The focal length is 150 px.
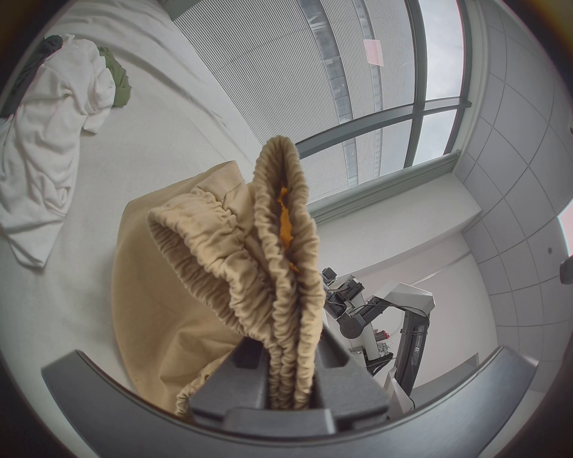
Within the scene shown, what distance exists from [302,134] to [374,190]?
3.647ft

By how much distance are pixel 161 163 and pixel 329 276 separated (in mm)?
468

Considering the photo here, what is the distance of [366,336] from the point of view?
5.551 ft

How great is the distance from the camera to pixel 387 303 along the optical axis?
12.63 inches

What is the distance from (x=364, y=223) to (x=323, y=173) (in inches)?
35.45

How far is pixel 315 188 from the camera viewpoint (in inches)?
66.01

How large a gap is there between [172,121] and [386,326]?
9.635ft

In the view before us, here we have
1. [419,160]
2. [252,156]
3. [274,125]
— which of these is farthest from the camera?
[419,160]

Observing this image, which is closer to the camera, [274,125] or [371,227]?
[274,125]

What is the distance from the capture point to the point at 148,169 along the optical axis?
7.45 inches

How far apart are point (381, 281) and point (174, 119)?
2.726m

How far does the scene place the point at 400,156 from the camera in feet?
4.881

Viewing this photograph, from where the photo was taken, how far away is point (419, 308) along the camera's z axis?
26.8cm

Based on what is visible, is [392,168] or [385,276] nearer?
[392,168]

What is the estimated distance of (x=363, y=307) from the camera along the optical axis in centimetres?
35.0

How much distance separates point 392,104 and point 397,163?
2.481 feet

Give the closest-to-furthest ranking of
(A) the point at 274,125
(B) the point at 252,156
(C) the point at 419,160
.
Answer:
(B) the point at 252,156 → (A) the point at 274,125 → (C) the point at 419,160

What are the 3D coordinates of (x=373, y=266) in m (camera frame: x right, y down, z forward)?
(1.136, 0.488, 1.808)

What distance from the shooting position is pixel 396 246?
1674 mm

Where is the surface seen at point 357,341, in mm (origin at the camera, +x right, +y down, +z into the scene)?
(1063, 1681, 1858)

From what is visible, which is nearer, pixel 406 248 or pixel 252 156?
pixel 252 156

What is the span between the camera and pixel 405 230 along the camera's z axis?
1.682 m

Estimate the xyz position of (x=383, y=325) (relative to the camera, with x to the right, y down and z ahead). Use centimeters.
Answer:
(146.7, 145.9, 186.3)
